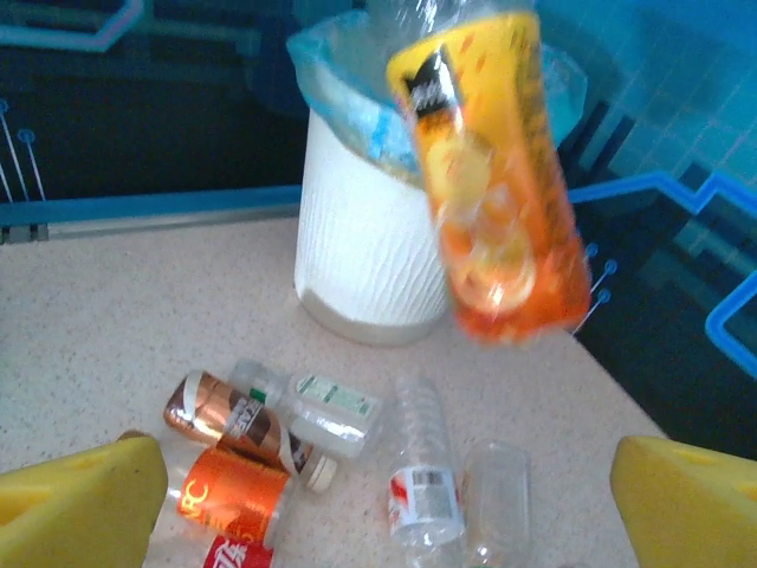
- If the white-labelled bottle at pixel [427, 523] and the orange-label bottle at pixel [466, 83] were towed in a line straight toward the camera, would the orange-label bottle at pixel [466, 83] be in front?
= yes
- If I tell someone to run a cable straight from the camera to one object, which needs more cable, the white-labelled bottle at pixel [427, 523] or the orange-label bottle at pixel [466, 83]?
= the white-labelled bottle
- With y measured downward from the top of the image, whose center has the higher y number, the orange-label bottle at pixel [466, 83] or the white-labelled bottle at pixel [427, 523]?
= the white-labelled bottle
